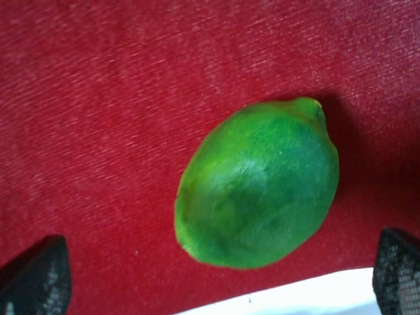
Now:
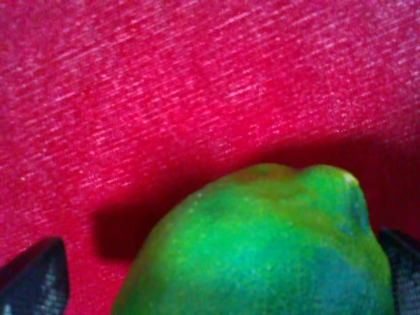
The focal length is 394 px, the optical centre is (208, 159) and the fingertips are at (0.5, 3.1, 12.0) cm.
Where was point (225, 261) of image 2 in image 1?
[254, 128]
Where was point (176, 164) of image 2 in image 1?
[216, 107]
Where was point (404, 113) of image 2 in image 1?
[351, 80]
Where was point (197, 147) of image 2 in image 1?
[230, 97]
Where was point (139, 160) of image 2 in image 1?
[194, 104]
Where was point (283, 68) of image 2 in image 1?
[283, 50]
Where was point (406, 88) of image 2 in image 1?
[352, 66]
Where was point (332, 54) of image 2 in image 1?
[311, 44]
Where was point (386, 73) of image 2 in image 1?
[341, 56]
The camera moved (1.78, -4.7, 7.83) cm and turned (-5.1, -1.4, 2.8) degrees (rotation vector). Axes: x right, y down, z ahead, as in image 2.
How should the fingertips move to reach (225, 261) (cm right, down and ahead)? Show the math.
Match in image 1: (254, 128)
Lens distortion: small
With the camera's turn undone = (254, 128) rotated by (5.1, 1.4, -2.8) degrees = (262, 90)
Shift in y = 90 - 261 = -171 px
Pixels from centre = 90 - 159 = -69 px
Depth = (focal length × move down - pixels from centre × move ahead) / shift = (394 × (-4.7) - (-69) × 7.83) / (-171) = (-1851.8 - (-540.27)) / (-171) = -1311.53 / (-171) = 7.7 cm
Right of the camera = (x - centre x) × depth / focal length = (225 - 208) × 7.7 / 394 = 0.3 cm
Down from the camera = (y - centre y) × depth / focal length = (261 - 159) × 7.7 / 394 = 2.0 cm
Offset = (right, down, depth) - fingertips = (0.3, 2.0, 7.7) - (0.5, 3.1, 12.0) = (-0.2, -1.1, -4.3) cm
Between the fingers? no
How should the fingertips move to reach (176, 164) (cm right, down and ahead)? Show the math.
Match in image 1: (216, 107)
Lens distortion: small
With the camera's turn undone = (216, 107) rotated by (5.1, 1.4, -2.8) degrees = (222, 70)
Shift in y = 70 - 164 = -94 px
Pixels from centre = 70 - 159 = -89 px
Depth = (focal length × move down - pixels from centre × move ahead) / shift = (394 × (-4.7) - (-89) × 7.83) / (-94) = (-1851.8 - (-696.87)) / (-94) = -1154.93 / (-94) = 12.3 cm
Right of the camera = (x - centre x) × depth / focal length = (176 - 208) × 12.3 / 394 = -1.0 cm
Down from the camera = (y - centre y) × depth / focal length = (164 - 159) × 12.3 / 394 = 0.2 cm
Offset = (right, down, depth) - fingertips = (-1.0, 0.2, 12.3) - (0.5, 3.1, 12.0) = (-1.5, -2.9, 0.3) cm
Between the fingers? no
